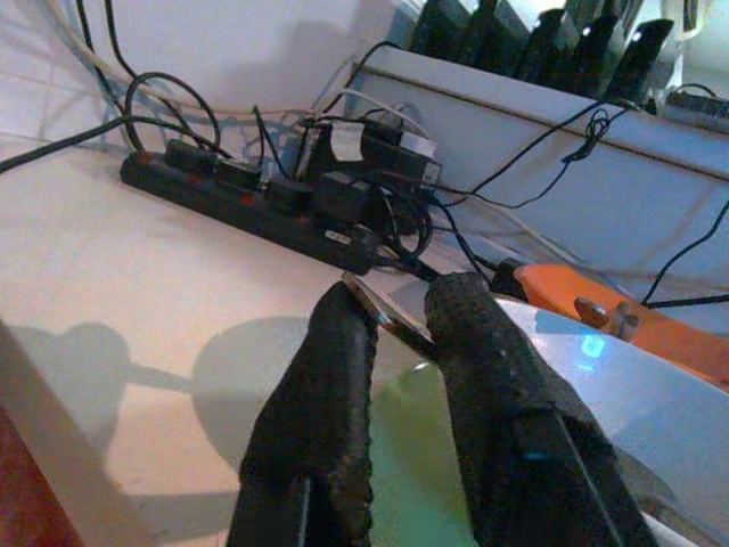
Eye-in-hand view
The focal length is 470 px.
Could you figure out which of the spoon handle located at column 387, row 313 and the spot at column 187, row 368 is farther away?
The spot at column 187, row 368.

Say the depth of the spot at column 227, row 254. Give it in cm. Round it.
36 centimetres.

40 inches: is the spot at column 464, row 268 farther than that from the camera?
No.

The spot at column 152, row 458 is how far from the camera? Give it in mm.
163 millimetres.

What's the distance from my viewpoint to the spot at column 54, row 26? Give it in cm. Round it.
43 centimetres.

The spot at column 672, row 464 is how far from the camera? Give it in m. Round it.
0.21 metres.

